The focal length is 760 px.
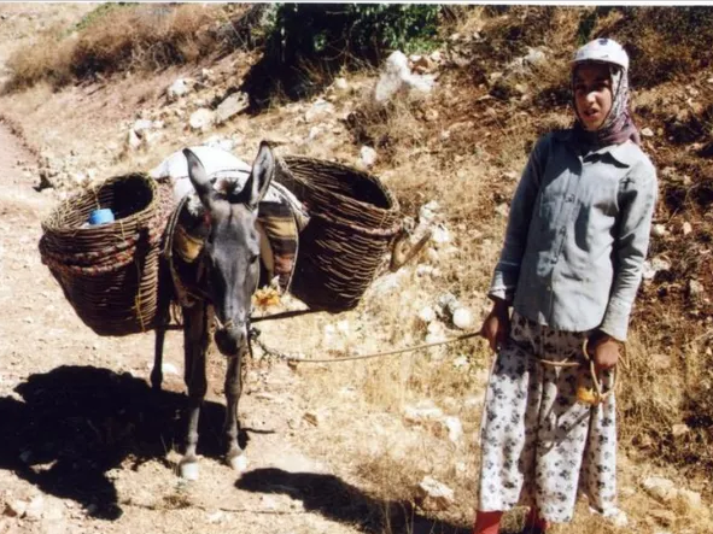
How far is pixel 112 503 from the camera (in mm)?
3455

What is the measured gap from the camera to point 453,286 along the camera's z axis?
541 centimetres

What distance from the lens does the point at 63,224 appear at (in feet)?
11.5

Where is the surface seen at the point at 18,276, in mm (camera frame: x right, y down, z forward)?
(-2663, 76, 6051)

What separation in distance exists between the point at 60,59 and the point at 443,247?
968 centimetres

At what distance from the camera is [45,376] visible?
14.8 ft

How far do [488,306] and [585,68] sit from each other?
2.93 metres

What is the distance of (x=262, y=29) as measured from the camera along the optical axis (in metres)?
10.4

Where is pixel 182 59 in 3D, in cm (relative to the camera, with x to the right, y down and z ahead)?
(-256, -306, 1129)

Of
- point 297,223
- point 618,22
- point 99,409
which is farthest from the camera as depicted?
point 618,22

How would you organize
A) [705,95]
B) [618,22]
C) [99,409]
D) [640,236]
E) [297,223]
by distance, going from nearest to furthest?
[640,236]
[297,223]
[99,409]
[705,95]
[618,22]

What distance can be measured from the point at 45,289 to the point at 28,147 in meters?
5.38

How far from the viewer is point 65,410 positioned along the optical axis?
4.18 metres

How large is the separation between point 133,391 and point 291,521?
5.13 ft

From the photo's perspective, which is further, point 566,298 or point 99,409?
point 99,409

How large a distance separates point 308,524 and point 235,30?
8.75m

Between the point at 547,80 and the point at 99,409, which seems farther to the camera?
the point at 547,80

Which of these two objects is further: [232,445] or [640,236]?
[232,445]

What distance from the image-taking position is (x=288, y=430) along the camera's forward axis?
13.8ft

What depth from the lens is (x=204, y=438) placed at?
4.09 metres

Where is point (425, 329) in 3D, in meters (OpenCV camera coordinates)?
(0.46, 0.42, 5.16)

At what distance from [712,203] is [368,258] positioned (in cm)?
287

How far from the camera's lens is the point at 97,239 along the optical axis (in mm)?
3181
